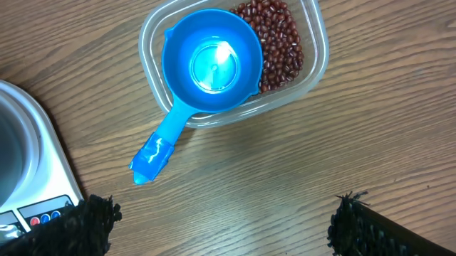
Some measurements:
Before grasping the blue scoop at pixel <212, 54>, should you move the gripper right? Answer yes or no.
No
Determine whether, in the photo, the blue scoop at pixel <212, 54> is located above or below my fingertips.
Above
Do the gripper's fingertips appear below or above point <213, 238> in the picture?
Above
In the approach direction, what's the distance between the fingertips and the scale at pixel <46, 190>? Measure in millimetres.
144 millimetres
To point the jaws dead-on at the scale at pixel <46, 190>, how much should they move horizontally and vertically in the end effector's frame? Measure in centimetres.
Left: 21.6 centimetres; down: 11.3 centimetres
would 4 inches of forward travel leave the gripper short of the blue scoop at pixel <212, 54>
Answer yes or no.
Yes
